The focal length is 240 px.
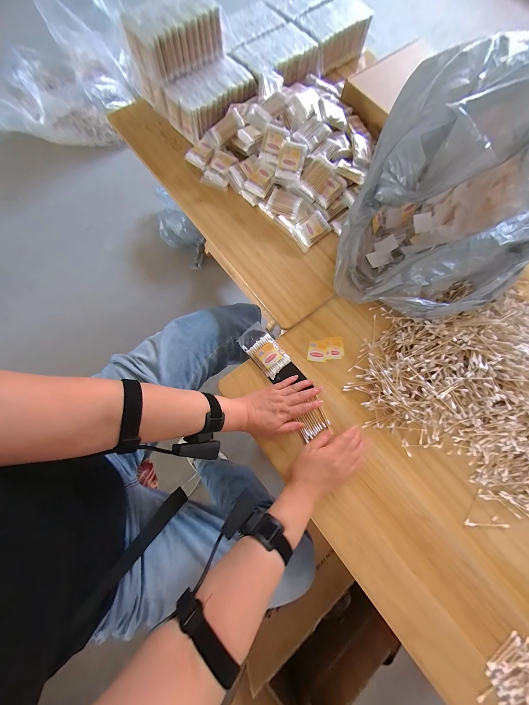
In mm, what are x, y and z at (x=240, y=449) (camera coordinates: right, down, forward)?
(-87, 356, 875)

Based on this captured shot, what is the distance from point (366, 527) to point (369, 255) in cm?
54.7

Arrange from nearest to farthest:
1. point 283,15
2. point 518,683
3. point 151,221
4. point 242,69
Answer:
1. point 518,683
2. point 242,69
3. point 283,15
4. point 151,221

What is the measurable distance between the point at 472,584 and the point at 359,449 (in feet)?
0.932

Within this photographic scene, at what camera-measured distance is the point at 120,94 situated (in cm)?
107.7

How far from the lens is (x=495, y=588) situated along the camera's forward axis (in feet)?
1.331

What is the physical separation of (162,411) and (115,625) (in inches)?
13.42

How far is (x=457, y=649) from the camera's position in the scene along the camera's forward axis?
1.281 feet

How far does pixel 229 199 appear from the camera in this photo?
58.2cm

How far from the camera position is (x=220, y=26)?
56.2cm

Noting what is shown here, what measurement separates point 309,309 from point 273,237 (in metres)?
0.197

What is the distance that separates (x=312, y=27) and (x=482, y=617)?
4.469ft

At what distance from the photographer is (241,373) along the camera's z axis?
0.487 metres

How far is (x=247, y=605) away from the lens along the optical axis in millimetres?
285

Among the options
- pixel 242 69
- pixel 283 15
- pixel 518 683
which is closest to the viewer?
pixel 518 683

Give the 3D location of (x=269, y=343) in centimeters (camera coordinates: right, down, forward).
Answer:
(1.0, -1.9, 49.5)

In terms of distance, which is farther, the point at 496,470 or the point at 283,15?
the point at 283,15

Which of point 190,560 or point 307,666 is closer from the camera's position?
point 190,560

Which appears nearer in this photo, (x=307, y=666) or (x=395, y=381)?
(x=395, y=381)

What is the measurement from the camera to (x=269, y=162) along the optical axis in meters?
0.555

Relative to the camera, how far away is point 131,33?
19.72 inches

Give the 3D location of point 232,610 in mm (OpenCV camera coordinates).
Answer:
(-37, 302, 280)

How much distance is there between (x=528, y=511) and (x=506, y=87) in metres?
0.737
